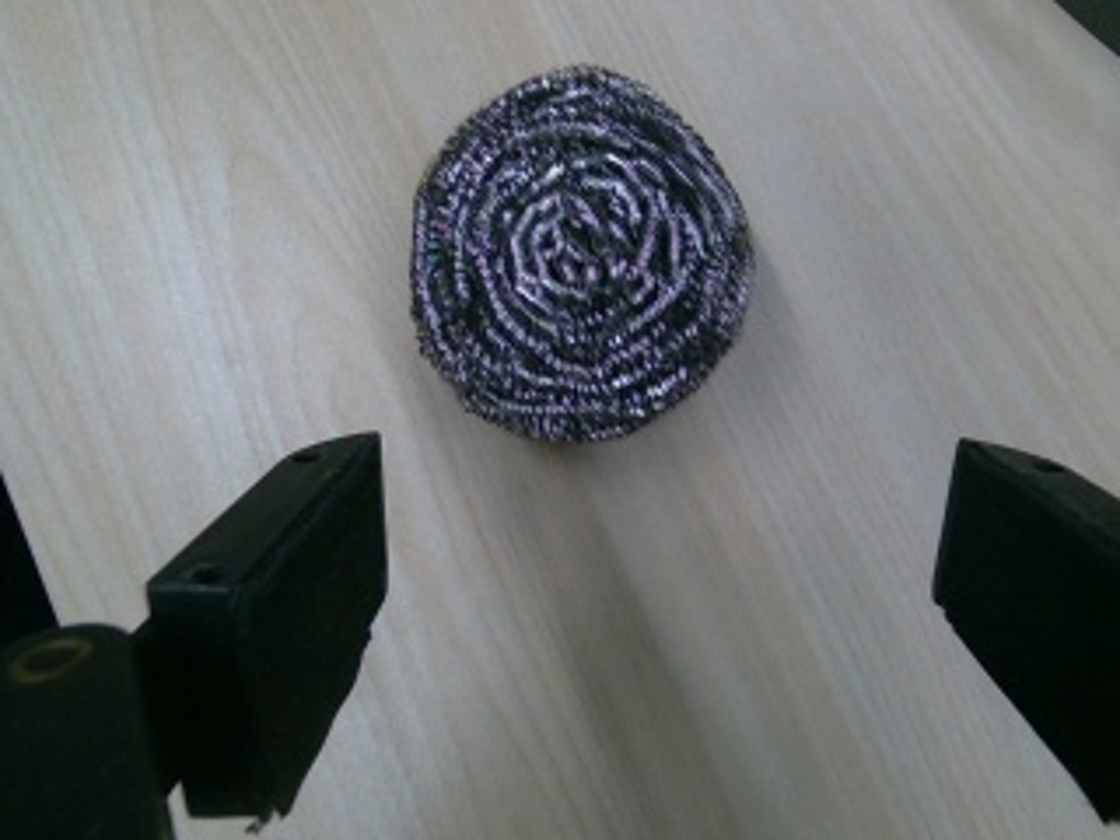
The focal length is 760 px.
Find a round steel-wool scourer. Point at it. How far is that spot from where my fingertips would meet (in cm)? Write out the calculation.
Where the fingertips would meet: at (647, 463), depth ≈ 11.2 cm
Round steel-wool scourer: at (579, 222), depth ≈ 12.0 cm
Forward = object depth − fingertip depth = 12.0 − 11.2 = 0.8 cm
Right of the fingertips ≈ -1.0 cm
Down from the fingertips ≈ -3.8 cm
Total distance = √(forward² + right² + down²) = √(0.8² + (-1.0)² + (-3.8)²) = 4.0 cm
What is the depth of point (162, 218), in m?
0.157
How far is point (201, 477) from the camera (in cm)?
15.3
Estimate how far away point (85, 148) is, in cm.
15.9
